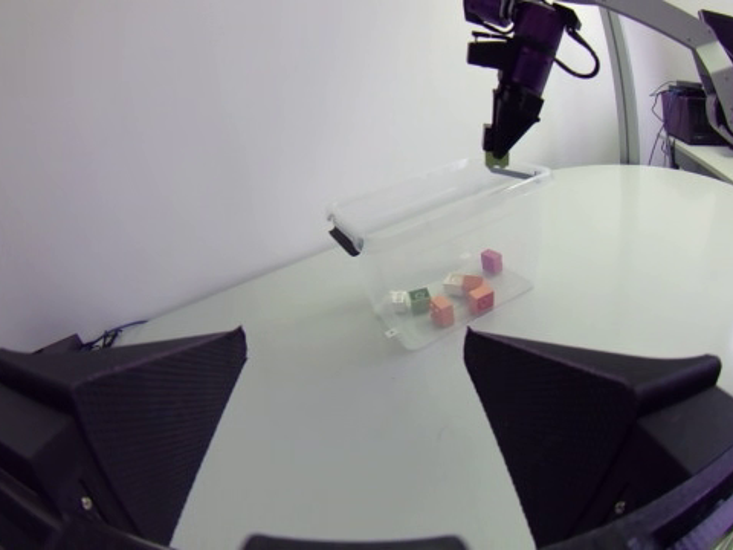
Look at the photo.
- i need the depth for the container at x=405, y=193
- That's 52.8 centimeters.
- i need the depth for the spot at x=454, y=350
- That's 43.0 centimeters.
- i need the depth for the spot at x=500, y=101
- That's 34.3 centimeters.
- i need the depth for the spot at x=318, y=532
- That's 25.4 centimeters.
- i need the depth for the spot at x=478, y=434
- That's 31.4 centimeters.
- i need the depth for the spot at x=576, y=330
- That's 38.9 centimeters.
